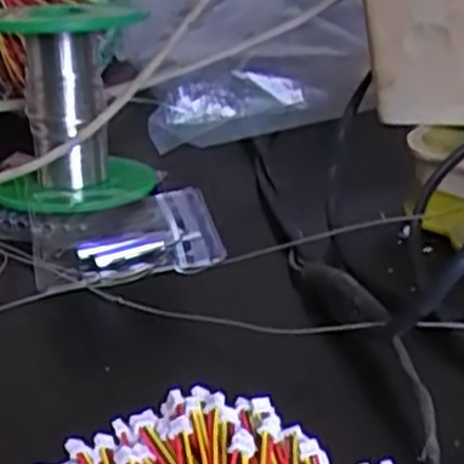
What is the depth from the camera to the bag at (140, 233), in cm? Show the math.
Edges: (32, 258), (214, 225)
Actual span across the view ≈ 6.8 cm
Apparent span = √((214 − 32)² + (258 − 225)²) = 185 px
Focal length ≈ 810 px
Distance from the camera = focal length × actual span / apparent span = 810 × 6.8 / 185 = 29.8 cm
